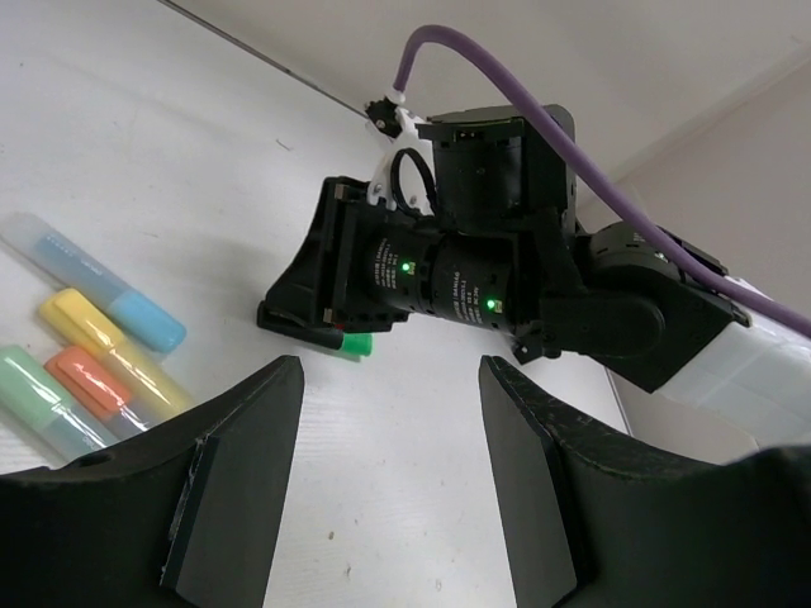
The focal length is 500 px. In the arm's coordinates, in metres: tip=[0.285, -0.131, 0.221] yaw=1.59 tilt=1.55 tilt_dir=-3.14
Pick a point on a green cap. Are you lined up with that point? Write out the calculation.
Green cap: pixel (32, 393)
Spot straight below the gripper: (147, 515)
Error right in the picture ≈ -0.077 m
Error up in the picture ≈ 0.043 m
Picture right, in the arm's axes = (cos(yaw), sin(yaw)) = (cos(1.59), sin(1.59)) = (-0.019, 1.000)
Picture up, in the arm's axes = (-sin(yaw), cos(yaw)) = (-1.000, -0.019)
Move = error right × picture right + error up × picture up = -0.077 × (-0.019, 1.000) + 0.043 × (-1.000, -0.019) = (-0.042, -0.078) m
New position = tip + move = (0.285, -0.131) + (-0.042, -0.078) = (0.243, -0.209) m
Distance to move = √((-0.042)² + (-0.078)²) = 0.089 m
Lined up (within 0.02 m)? 0.089 ≥ 0.02, so no
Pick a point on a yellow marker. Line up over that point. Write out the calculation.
Yellow marker: pixel (74, 317)
Spot straight below the gripper: (147, 515)
Error right in the picture ≈ -0.076 m
Error up in the picture ≈ 0.092 m
Picture right, in the arm's axes = (cos(yaw), sin(yaw)) = (cos(1.59), sin(1.59)) = (-0.019, 1.000)
Picture up, in the arm's axes = (-sin(yaw), cos(yaw)) = (-1.000, -0.019)
Move = error right × picture right + error up × picture up = -0.076 × (-0.019, 1.000) + 0.092 × (-1.000, -0.019) = (-0.091, -0.078) m
New position = tip + move = (0.285, -0.131) + (-0.091, -0.078) = (0.194, -0.209) m
Distance to move = √((-0.091)² + (-0.078)²) = 0.120 m
Lined up before the move (within 0.02 m)? 0.120 ≥ 0.02, so no
